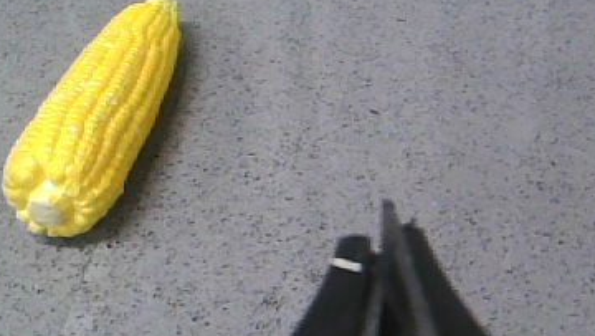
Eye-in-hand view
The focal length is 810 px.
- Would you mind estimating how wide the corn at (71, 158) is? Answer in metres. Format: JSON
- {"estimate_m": 0.048}
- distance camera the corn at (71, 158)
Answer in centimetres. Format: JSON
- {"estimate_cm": 35.2}
